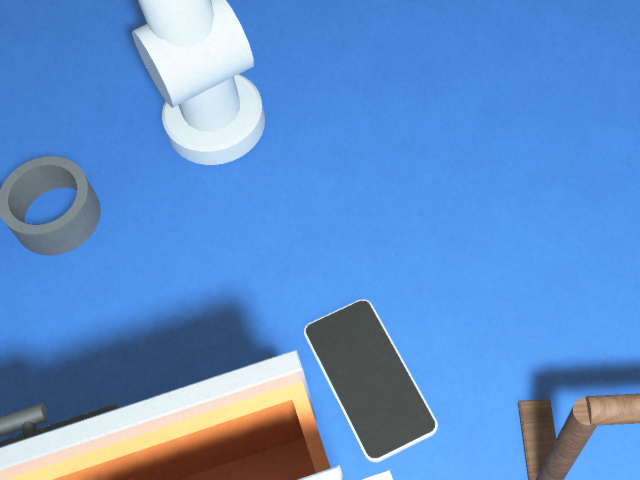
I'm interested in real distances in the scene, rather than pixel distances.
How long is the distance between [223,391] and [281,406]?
0.116ft

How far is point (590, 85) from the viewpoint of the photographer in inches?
41.20

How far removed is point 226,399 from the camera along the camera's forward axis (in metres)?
0.48

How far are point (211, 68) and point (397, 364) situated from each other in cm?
35.1

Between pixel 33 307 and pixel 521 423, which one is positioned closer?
pixel 521 423

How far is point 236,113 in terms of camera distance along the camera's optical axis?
1020mm

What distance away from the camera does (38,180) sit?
3.332 feet

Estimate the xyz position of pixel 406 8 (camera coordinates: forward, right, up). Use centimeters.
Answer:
(112.5, 10.8, 28.8)

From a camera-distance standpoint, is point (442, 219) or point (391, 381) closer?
point (391, 381)

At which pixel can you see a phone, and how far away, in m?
(370, 381), 0.888 m

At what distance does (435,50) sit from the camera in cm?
109.0

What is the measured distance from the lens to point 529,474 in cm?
83.0

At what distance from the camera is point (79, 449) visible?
472 millimetres

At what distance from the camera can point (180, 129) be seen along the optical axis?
3.350ft

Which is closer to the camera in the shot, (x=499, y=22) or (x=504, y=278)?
(x=504, y=278)

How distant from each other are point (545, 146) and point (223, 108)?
0.36 metres

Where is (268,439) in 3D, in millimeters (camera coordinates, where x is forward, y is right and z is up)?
(527, -30, -116)

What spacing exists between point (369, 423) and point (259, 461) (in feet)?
1.12
